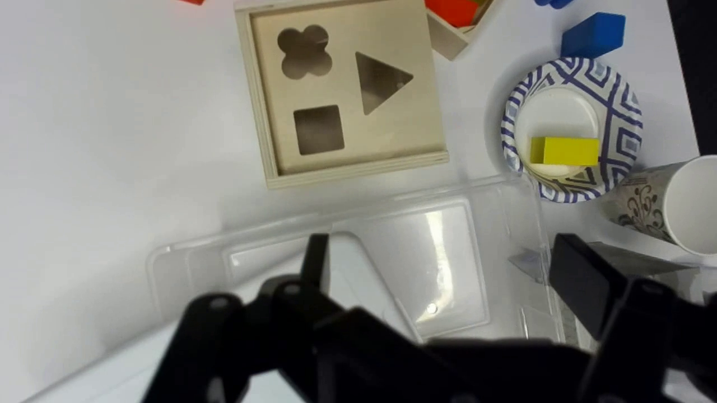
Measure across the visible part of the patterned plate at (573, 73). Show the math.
True size: about 15.0 cm
Opposite edges: (523, 79), (623, 179)
Size in the image = sqrt((623 - 523)^2 + (179 - 79)^2) = 141 px
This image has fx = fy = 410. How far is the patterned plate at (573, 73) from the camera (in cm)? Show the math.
Distance from the camera = focal length * true size / size in the image = 410 * 15.0 / 141 = 43.6 cm
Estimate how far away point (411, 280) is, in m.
0.459
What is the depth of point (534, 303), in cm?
41.2
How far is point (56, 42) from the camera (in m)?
0.418
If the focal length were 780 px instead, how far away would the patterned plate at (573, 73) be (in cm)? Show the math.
Distance from the camera = focal length * true size / size in the image = 780 * 15.0 / 141 = 83.0 cm
